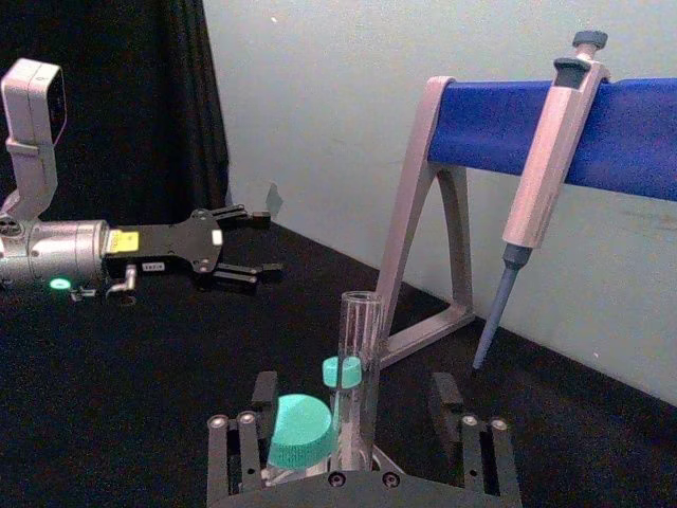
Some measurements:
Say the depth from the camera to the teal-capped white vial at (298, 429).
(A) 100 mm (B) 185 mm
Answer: (B) 185 mm
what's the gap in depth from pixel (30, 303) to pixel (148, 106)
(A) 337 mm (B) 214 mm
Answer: (A) 337 mm
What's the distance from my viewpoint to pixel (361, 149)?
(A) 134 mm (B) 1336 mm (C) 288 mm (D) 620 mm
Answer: (D) 620 mm
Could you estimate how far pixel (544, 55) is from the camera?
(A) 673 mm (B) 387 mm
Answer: (B) 387 mm
